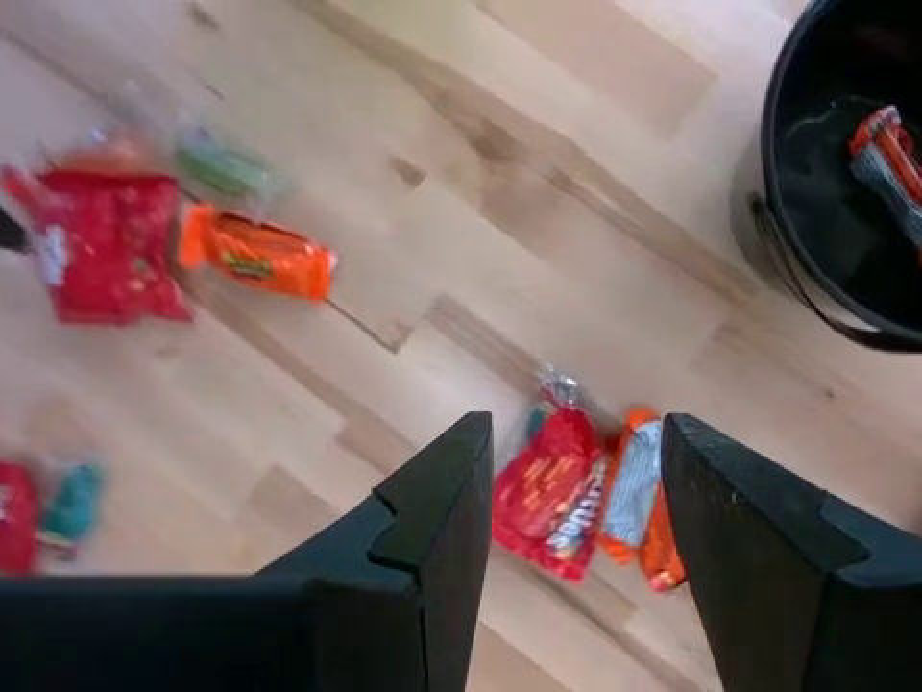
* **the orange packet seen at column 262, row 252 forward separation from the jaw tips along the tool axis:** 221 mm
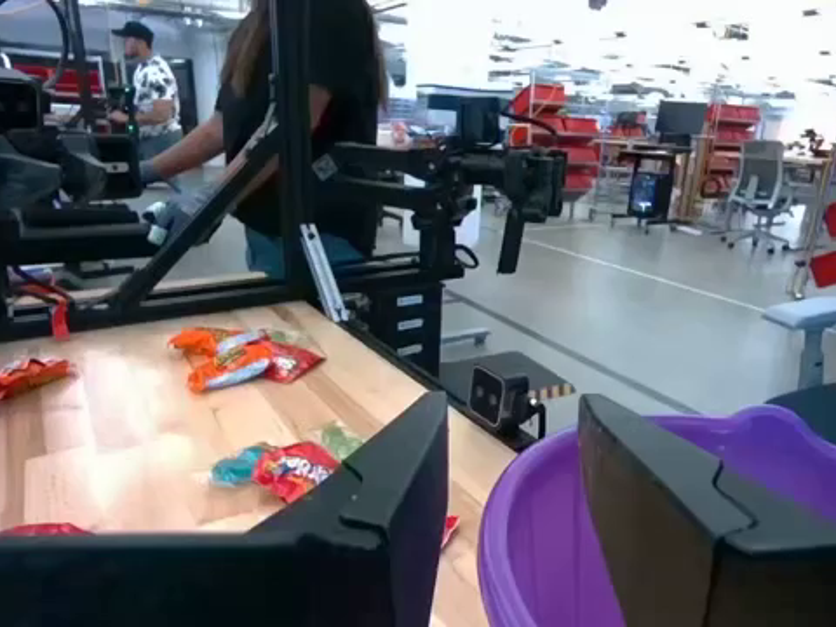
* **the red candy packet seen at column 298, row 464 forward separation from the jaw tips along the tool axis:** 239 mm
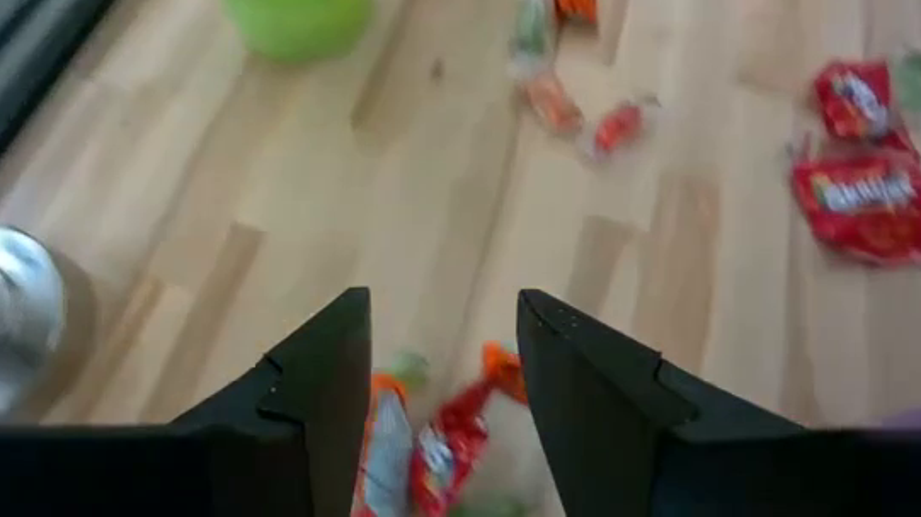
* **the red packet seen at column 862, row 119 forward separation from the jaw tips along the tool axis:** 277 mm
